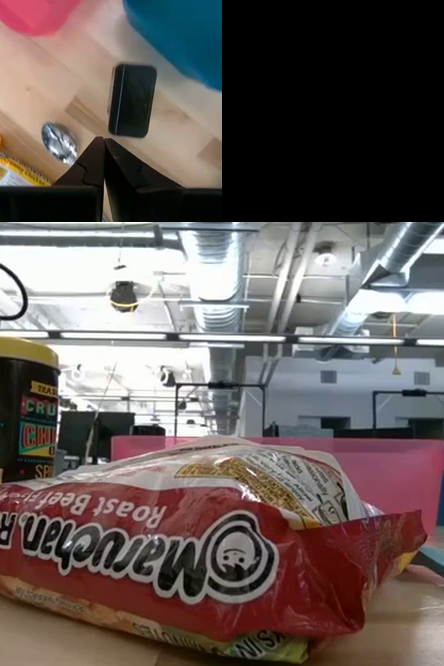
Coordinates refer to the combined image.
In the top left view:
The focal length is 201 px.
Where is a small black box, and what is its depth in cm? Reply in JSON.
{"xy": [133, 100], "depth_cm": 15.6}
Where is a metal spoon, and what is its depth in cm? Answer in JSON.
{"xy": [60, 141], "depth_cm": 24.1}
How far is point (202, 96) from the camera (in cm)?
22.9
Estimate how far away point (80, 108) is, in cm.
24.4
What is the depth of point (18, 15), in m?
0.229
